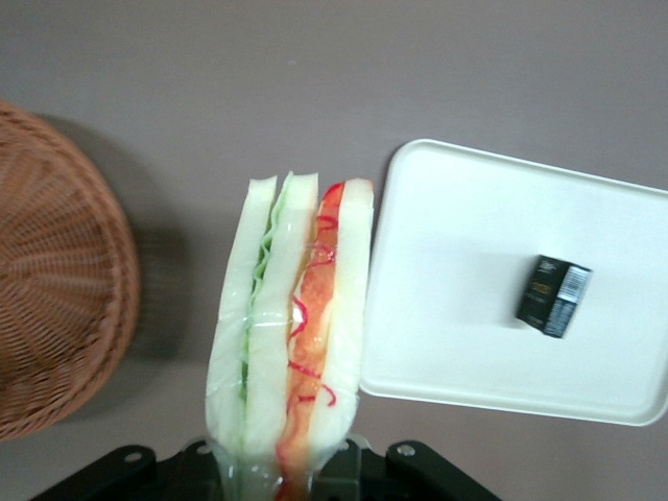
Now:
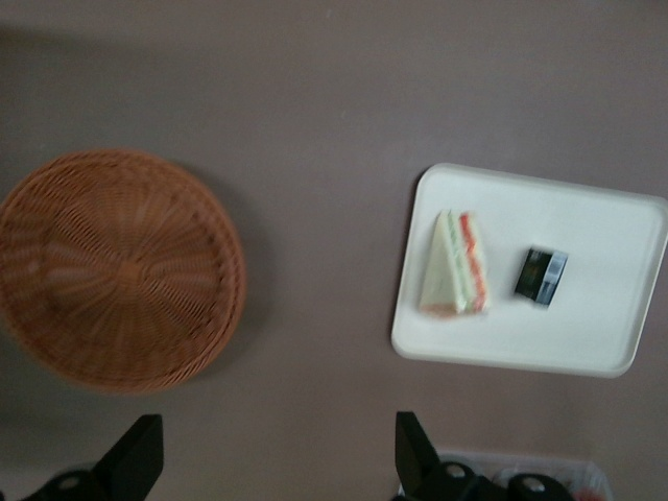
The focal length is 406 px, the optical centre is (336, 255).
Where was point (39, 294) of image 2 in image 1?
out of view
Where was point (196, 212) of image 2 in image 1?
[79, 186]
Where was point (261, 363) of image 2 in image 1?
[173, 398]
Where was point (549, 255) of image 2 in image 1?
[565, 267]
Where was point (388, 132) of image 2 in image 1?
[353, 90]
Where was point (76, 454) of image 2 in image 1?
out of view
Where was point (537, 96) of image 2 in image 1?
[556, 52]
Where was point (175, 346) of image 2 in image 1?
[46, 372]
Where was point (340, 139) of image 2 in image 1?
[287, 96]
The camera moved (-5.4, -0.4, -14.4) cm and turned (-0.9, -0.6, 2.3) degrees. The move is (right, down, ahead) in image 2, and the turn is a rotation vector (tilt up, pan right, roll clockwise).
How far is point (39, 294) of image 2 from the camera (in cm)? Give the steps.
In image 1: out of view, so can't triangulate
Depth by eye ≈ 49.7 cm
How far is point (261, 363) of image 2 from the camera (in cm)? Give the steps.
In image 1: (173, 398)
Lens distortion: small
With the camera's turn undone = (173, 398) rotated by (0.9, 0.6, -2.3) degrees = (184, 397)
Disparity in x = 184 − 261 = -77 px
Pixels from centre = 184 − 336 = -152 px
Depth = (focal length × move right − pixels from centre × move ahead) / disparity = (406 × (-5.4) − (-152) × (-14.4)) / (-77) = (-2192.4 − 2188.8) / (-77) = -4381.2 / (-77) = 56.9 cm
